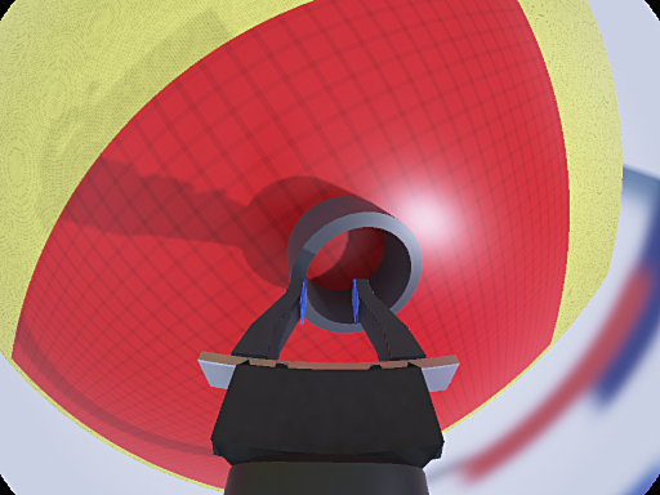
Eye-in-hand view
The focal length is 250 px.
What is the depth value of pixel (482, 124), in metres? 0.188 metres
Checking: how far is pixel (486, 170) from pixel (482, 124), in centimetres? 4.7 centimetres
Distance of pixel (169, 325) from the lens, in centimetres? 20.2 centimetres
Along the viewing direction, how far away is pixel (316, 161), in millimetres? 176 millimetres
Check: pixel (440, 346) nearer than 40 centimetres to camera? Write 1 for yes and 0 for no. 1
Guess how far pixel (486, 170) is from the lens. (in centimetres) 20.8 centimetres
